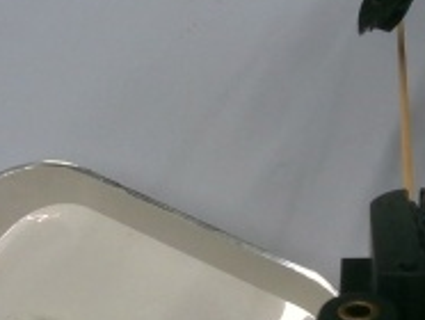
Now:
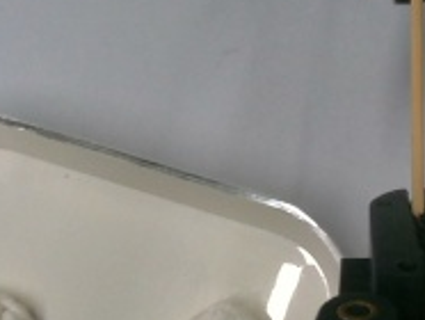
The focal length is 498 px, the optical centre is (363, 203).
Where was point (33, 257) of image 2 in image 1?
[79, 295]
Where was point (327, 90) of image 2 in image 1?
[352, 202]
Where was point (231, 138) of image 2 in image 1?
[271, 226]
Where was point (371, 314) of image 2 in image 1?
on the gripper
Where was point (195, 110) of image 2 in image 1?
[245, 201]
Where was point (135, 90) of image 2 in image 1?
[200, 179]
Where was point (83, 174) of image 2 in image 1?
[143, 234]
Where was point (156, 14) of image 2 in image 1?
[229, 129]
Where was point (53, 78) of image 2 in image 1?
[135, 160]
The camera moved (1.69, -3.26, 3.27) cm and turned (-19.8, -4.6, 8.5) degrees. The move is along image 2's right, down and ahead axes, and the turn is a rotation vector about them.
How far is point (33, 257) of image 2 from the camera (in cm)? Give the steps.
In image 1: (79, 295)
Lens distortion: too large to triangulate
Depth ≈ 15.0 cm
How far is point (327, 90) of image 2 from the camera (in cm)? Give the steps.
In image 1: (352, 202)
Lens distortion: small
Without the rotation = (352, 202) rotated by (19.8, 4.6, -8.5) degrees = (379, 22)
Shift in y = 22 - 90 = -68 px
Pixels from centre = 22 - 203 = -181 px
Depth = (focal length × move down - pixels from centre × move ahead) / shift = (498 × (-3.26) - (-181) × 3.27) / (-68) = (-1623.48 - (-591.87)) / (-68) = -1031.61 / (-68) = 15.2 cm
